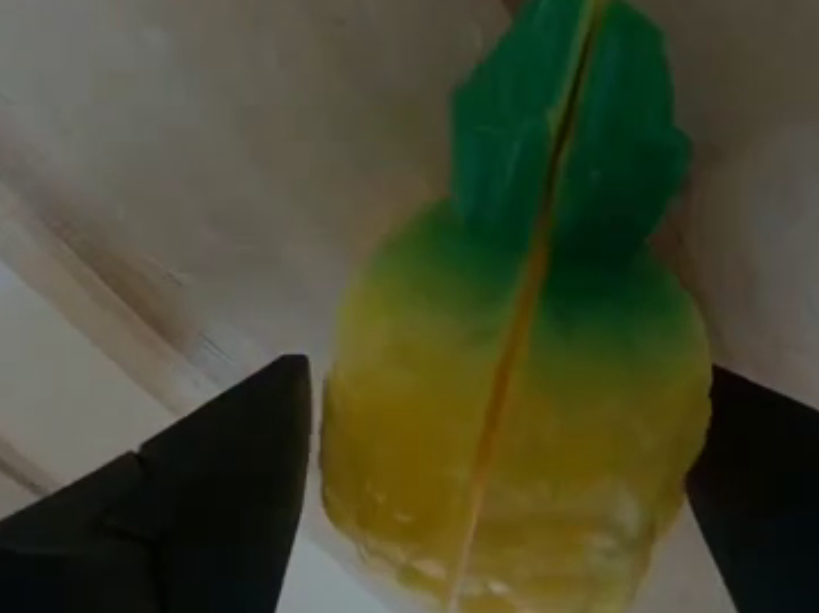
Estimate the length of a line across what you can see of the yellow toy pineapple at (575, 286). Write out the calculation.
Physical size ~ 6.2 cm
Opposite edges: (412, 591), (673, 106)
Size in pixels = sqrt((673 - 412)**2 + (591 - 106)**2) = 551 px
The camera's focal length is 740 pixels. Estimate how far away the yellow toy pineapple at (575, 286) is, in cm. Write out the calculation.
Distance = focal length * physical size / size in pixels = 740 * 6.2 / 551 = 8.3 cm
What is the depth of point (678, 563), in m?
0.160
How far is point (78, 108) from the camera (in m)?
0.106
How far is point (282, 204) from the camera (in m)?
0.112
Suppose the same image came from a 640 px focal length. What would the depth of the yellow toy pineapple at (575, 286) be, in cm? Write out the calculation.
Distance = focal length * physical size / size in pixels = 640 * 6.2 / 551 = 7.2 cm
